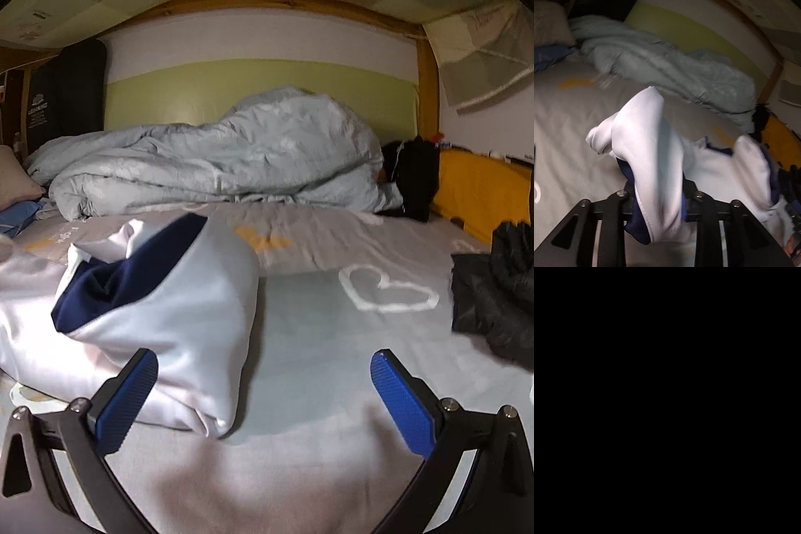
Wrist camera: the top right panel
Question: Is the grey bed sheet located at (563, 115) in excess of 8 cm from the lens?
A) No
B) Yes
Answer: B

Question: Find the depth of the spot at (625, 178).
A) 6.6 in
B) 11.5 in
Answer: A

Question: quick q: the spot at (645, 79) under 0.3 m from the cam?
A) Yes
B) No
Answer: B

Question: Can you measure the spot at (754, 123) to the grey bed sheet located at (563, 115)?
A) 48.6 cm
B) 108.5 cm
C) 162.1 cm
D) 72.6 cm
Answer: B

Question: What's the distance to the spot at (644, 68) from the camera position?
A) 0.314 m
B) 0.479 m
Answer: B

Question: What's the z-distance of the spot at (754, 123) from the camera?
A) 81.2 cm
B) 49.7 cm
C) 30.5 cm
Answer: A

